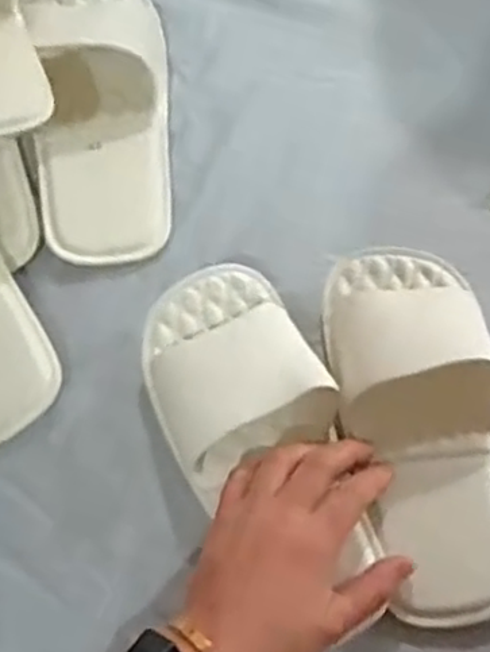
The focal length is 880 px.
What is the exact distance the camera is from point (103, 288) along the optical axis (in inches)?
23.17

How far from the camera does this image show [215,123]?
2.143ft

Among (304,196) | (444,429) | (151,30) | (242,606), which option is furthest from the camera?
(151,30)

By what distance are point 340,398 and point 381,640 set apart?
0.14 meters

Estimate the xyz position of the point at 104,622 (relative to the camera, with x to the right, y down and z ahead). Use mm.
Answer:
(-80, 171, 504)

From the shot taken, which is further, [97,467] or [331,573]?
[97,467]

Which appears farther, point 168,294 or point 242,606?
point 168,294

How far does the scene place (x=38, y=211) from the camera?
0.62 m

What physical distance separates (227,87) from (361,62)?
10.4 cm

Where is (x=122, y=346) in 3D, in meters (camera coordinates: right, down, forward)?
(-0.077, 0.013, 0.560)

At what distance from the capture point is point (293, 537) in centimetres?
45.7

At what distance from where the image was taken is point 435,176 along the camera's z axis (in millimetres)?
624

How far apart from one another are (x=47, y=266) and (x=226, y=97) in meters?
0.18

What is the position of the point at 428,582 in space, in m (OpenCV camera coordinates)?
(0.102, 0.143, 0.478)

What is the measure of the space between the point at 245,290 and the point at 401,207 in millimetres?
135

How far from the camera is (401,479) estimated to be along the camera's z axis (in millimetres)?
506

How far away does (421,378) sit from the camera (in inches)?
19.82

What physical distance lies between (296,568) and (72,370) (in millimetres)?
198

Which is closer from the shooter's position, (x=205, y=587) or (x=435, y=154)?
(x=205, y=587)

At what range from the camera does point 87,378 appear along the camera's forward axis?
55.6 cm

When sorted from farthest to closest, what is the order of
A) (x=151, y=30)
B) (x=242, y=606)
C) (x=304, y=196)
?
1. (x=151, y=30)
2. (x=304, y=196)
3. (x=242, y=606)

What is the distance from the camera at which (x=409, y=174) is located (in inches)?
24.60

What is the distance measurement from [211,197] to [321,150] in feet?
0.29
